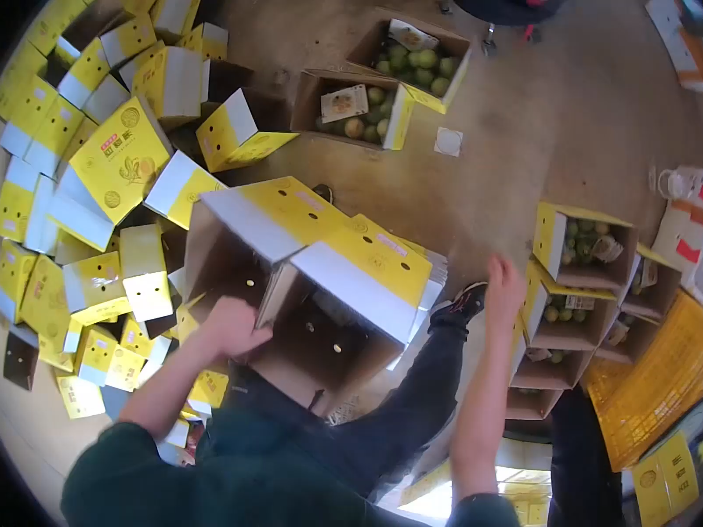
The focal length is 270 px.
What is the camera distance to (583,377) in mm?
739

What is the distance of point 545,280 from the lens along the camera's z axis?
0.636 meters

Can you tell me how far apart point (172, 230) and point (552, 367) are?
153.6 cm

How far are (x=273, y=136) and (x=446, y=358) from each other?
89.2cm

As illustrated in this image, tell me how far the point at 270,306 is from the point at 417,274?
25.4cm

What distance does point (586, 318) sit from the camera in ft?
2.073

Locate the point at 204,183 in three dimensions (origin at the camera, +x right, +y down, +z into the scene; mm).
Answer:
(-431, -227, 674)

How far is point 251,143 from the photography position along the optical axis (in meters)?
0.772

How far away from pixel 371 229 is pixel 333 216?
76 mm

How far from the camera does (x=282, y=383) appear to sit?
474 mm

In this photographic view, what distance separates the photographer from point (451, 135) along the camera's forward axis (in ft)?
2.498

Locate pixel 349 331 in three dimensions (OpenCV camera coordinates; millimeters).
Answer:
(-6, 164, 643)

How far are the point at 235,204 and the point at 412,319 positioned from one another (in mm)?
323

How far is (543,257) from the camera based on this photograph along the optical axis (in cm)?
65.9

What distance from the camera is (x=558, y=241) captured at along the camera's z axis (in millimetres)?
558

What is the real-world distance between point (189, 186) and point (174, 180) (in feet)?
0.192

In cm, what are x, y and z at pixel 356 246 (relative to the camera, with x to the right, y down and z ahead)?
(0.8, -2.6, 42.8)

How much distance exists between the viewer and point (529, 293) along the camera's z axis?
0.743 meters
